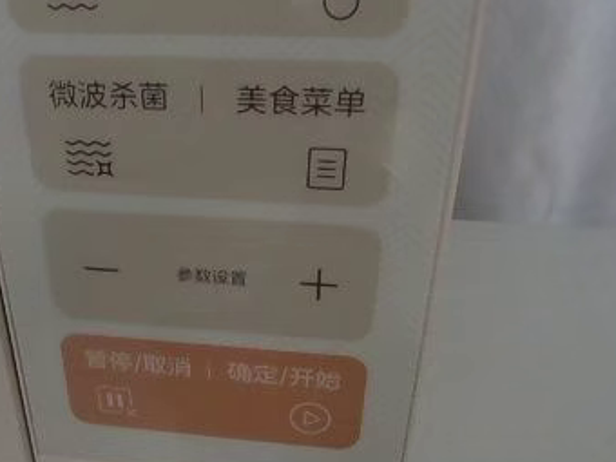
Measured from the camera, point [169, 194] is 0.118m away.
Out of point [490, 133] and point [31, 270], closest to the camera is point [31, 270].
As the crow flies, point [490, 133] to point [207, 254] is 0.377m.
